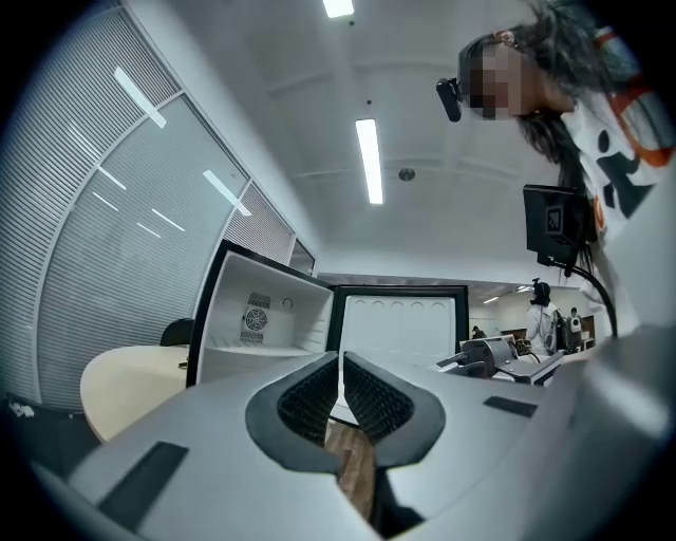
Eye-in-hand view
[request] What distance separates the spot at pixel column 299, row 400 from the camera?
[reply] 6.5 centimetres
[request] Estimate the real-world distance between the spot at pixel column 299, row 400 and the spot at pixel column 208, row 291.
[reply] 34.9 centimetres
[request] For the spot at pixel column 474, row 205 and the spot at pixel column 217, row 191, whose distance to the camera is larger?
[reply] the spot at pixel column 474, row 205
